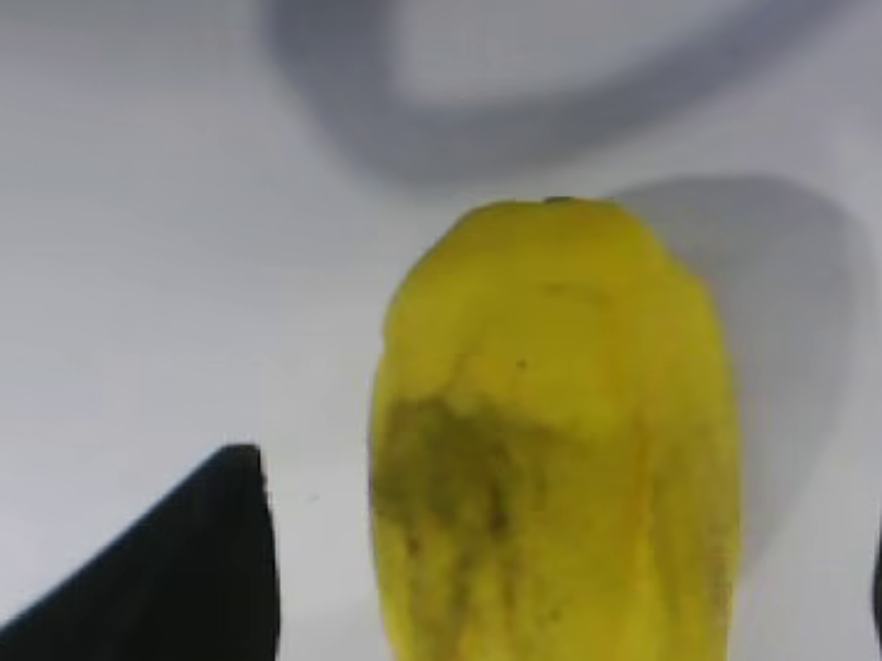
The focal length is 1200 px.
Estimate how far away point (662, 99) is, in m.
0.173
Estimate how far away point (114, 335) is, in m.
0.175
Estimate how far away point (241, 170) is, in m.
0.176
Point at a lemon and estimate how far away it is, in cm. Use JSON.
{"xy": [556, 423], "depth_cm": 13.0}
